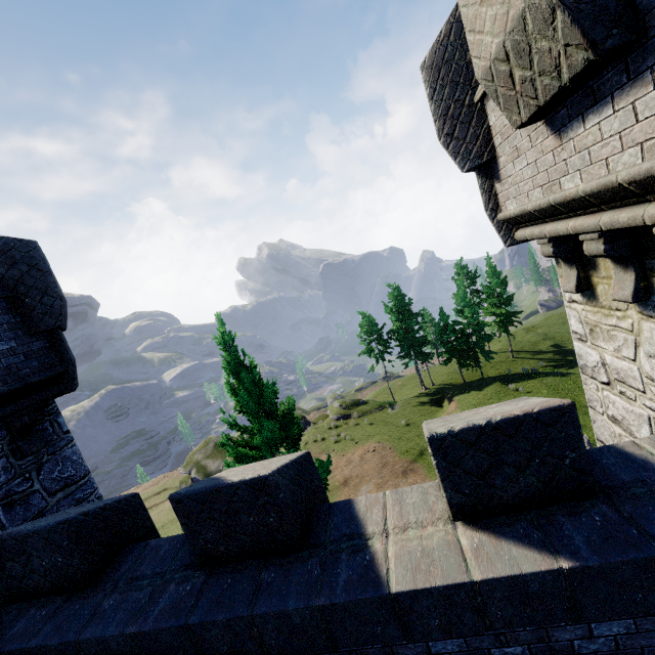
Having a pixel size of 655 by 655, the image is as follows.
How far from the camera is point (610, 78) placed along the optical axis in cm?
254

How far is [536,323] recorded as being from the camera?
50688 millimetres

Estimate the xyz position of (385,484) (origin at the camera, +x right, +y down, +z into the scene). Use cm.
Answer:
(446, 1213, 2528)

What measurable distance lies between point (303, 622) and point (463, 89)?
6824 millimetres

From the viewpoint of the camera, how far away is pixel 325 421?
138ft

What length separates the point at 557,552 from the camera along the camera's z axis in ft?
8.89

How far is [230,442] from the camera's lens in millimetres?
10156

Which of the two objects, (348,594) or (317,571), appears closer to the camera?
(348,594)

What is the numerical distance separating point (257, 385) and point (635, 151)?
9826 millimetres

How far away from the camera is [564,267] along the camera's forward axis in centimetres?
464

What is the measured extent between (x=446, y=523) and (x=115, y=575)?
14.1 ft

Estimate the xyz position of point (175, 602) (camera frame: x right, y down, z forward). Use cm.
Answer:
(-164, 296, 353)

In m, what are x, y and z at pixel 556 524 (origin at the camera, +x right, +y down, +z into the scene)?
(2.05, 1.77, 2.94)

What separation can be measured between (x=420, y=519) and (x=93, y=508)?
4.44 meters

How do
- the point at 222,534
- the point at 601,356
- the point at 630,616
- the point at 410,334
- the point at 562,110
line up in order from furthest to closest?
1. the point at 410,334
2. the point at 601,356
3. the point at 222,534
4. the point at 562,110
5. the point at 630,616

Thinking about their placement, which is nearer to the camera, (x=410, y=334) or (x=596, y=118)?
(x=596, y=118)

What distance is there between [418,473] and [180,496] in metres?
25.3

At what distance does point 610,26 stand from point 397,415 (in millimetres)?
36010

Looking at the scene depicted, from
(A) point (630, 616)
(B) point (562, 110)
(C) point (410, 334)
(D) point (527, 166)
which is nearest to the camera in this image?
(A) point (630, 616)

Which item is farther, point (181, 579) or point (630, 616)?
point (181, 579)

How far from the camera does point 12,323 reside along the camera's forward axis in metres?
6.27

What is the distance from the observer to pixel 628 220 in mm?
2871

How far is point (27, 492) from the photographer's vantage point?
6.09 meters
